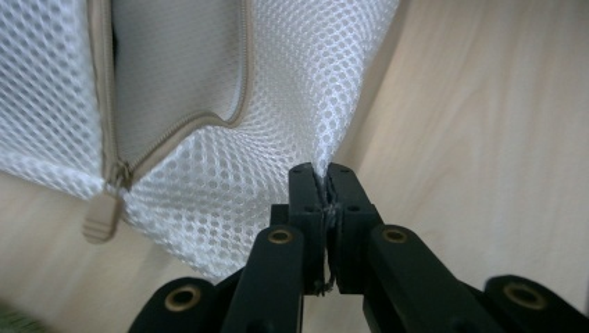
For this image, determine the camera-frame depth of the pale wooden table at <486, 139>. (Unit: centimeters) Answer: 13.9
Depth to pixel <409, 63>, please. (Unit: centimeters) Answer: 15.1
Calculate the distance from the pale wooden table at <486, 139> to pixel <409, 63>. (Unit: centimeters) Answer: 5.2
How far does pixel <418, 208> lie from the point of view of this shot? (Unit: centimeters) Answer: 13.1
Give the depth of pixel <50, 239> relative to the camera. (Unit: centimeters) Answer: 13.3
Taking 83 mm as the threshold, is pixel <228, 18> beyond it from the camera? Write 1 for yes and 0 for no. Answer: 1
